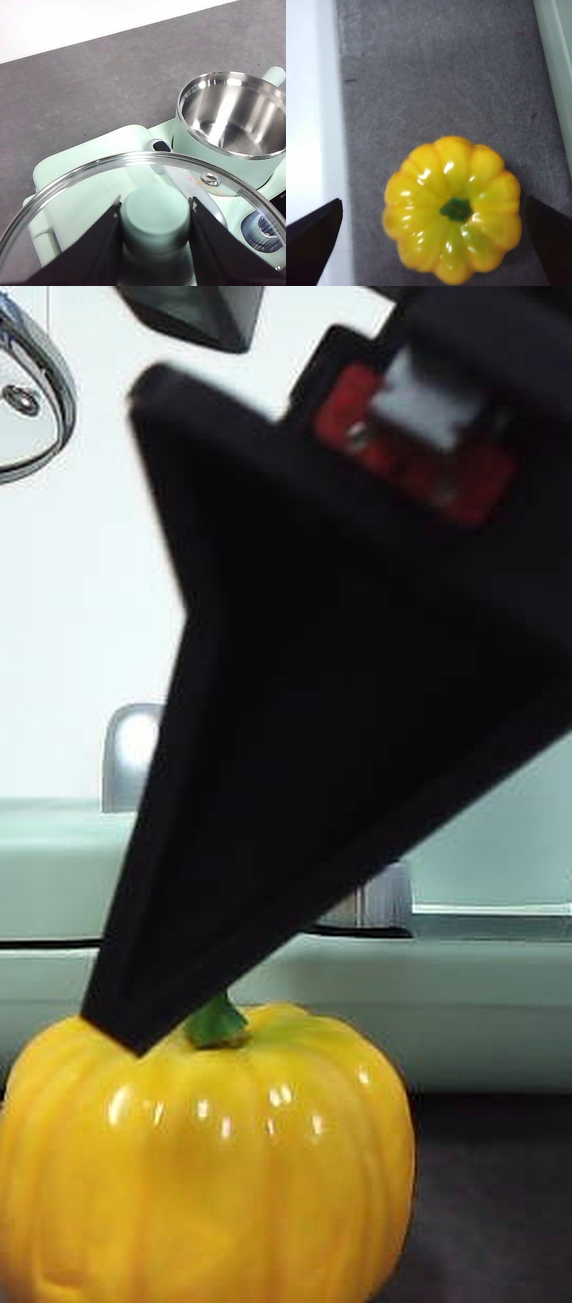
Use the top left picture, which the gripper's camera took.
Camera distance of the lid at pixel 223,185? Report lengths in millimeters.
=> 183
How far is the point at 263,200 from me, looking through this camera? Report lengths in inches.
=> 6.2
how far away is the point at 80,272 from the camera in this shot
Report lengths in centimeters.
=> 7.1
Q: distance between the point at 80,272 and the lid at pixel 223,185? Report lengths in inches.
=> 5.2
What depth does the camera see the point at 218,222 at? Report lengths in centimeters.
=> 9.4
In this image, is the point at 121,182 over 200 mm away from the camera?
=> Yes
